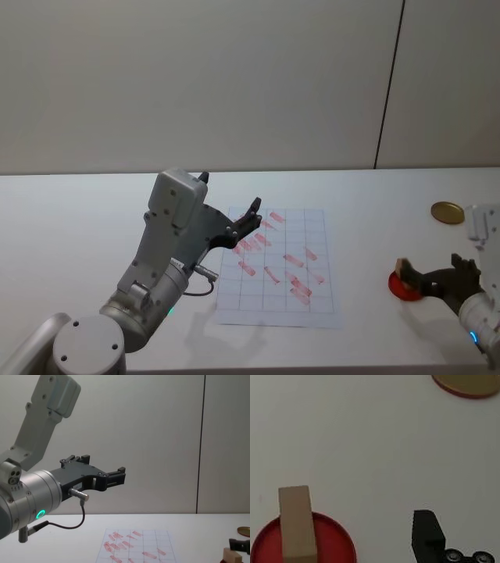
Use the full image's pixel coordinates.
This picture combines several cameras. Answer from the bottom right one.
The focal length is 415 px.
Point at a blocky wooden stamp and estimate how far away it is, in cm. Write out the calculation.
Pixel: (296, 531)
Endpoints: (281, 535), (314, 533)
Size in pixels = sqrt((314 - 281)**2 + (535 - 533)**2) = 33 px
True size ~ 1.8 cm
Distance = focal length * true size / size in pixels = 415 * 1.8 / 33 = 22.6 cm
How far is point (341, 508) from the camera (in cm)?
28.3
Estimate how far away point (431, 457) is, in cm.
31.3
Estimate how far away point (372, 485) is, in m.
0.30
